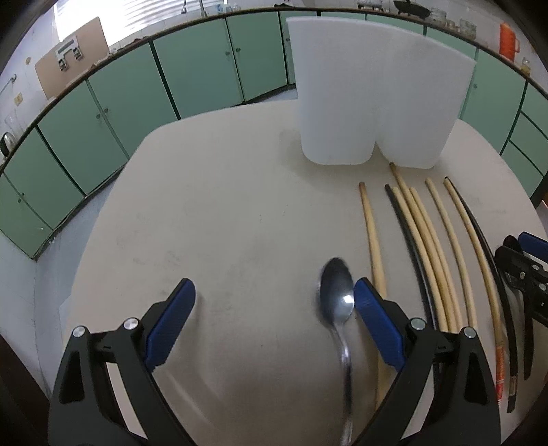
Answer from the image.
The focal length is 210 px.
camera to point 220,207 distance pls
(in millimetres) 163 millimetres
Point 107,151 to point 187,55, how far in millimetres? 772 millimetres
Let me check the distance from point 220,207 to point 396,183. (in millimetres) 148 millimetres
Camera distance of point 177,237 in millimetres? 151 millimetres
